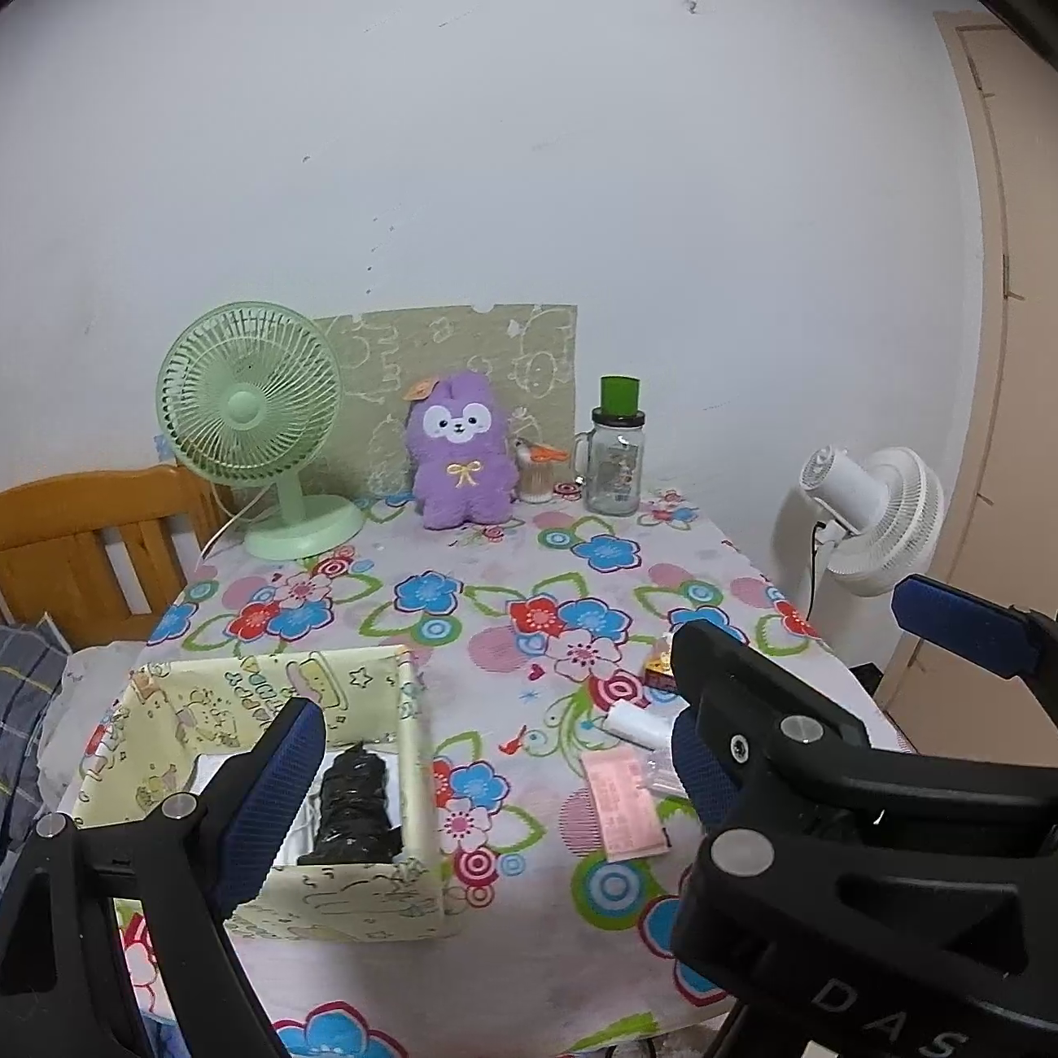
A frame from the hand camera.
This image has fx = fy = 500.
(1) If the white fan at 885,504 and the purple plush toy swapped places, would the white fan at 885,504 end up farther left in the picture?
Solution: yes
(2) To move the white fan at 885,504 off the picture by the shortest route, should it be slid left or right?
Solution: right
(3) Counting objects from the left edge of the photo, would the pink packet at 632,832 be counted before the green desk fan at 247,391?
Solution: no
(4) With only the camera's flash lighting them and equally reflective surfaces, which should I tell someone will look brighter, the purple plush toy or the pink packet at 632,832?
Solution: the pink packet
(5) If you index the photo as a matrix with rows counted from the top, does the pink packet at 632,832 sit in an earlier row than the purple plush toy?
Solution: no
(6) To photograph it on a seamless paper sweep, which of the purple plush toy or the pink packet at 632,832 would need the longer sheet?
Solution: the purple plush toy
